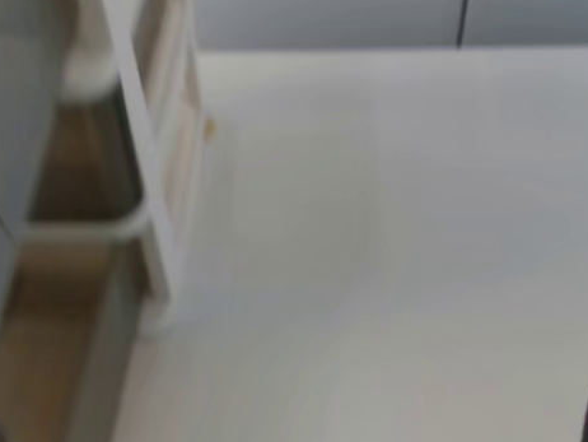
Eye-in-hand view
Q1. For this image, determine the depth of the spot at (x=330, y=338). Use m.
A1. roughly 0.465 m

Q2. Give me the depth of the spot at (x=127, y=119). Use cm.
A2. roughly 35.7 cm

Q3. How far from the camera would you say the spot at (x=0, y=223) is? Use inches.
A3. roughly 10.2 in

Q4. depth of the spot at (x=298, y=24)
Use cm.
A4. roughly 74.8 cm

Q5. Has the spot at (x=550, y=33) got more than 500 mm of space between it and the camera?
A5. yes

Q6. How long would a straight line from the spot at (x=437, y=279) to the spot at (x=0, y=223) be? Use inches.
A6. roughly 11.9 in

